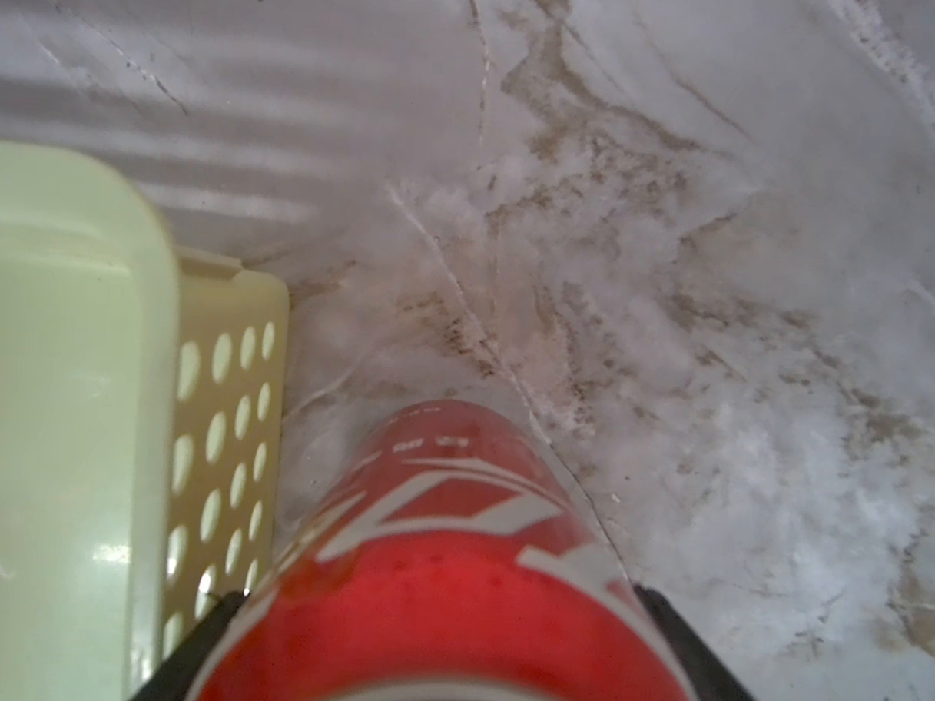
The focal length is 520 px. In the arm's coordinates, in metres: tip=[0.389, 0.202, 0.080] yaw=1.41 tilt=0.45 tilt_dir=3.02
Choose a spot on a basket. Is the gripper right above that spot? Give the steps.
Basket: pixel (37, 504)
Where the gripper would land: (452, 499)
Error right in the picture ~ -0.125 m
Error up in the picture ~ -0.001 m
Picture right, in the arm's axes = (cos(yaw), sin(yaw)) = (cos(1.41), sin(1.41)) = (0.160, 0.987)
Picture up, in the arm's axes = (-sin(yaw), cos(yaw)) = (-0.987, 0.160)
Move = error right * picture right + error up * picture up = -0.125 * (0.160, 0.987) + (-0.001) * (-0.987, 0.160) = (-0.019, -0.124) m
Goal = tip + move = (0.389, 0.202) + (-0.019, -0.124) = (0.370, 0.078) m
Distance to move = sqrt((-0.019)**2 + (-0.124)**2) = 0.125 m
Lined up (within 0.02 m)? 0.125 >= 0.02, so no
